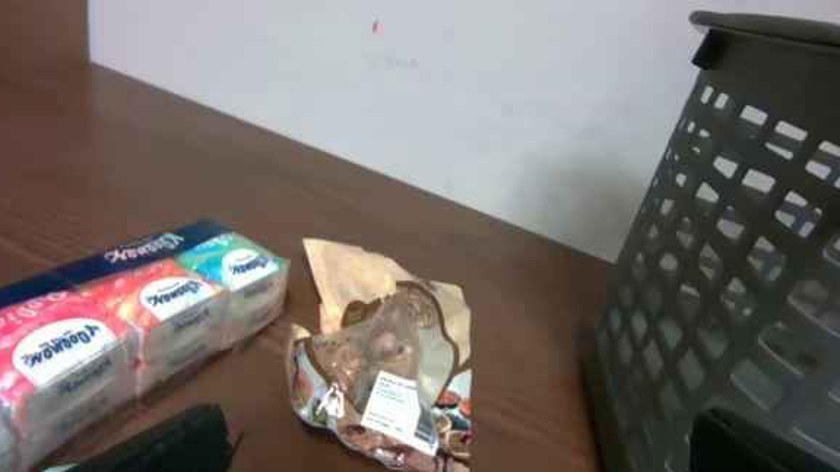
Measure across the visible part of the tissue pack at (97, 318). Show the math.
Physical size ≈ 7.9 cm
Opposite edges: (64, 265), (145, 393)
Size in pixels = √((145 − 64)² + (393 − 265)²) = 151 px
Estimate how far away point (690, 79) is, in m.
0.516
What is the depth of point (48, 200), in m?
0.370
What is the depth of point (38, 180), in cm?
38.6
